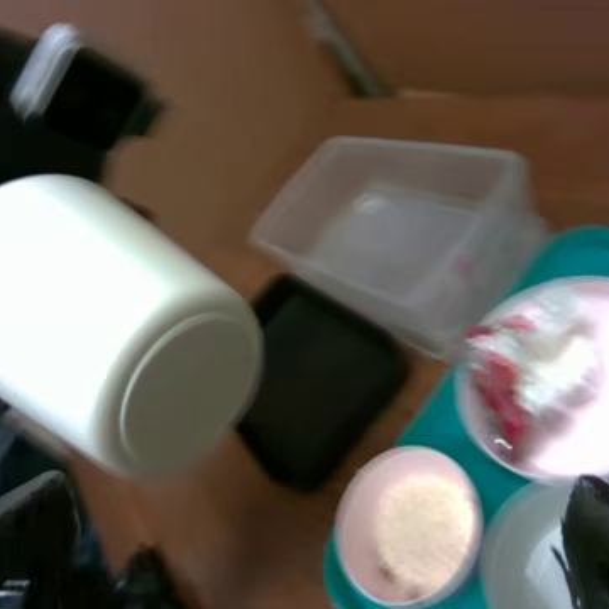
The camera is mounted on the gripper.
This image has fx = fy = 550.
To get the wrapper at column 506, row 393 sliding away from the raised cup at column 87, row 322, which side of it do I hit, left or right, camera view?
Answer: Left.
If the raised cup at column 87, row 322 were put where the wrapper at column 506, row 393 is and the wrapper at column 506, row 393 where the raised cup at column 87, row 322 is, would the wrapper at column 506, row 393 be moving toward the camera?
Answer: Yes.
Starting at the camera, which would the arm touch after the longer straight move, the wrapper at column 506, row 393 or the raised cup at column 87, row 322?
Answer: The wrapper.
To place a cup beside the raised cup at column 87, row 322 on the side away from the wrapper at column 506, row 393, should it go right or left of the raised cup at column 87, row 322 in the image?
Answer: Left.
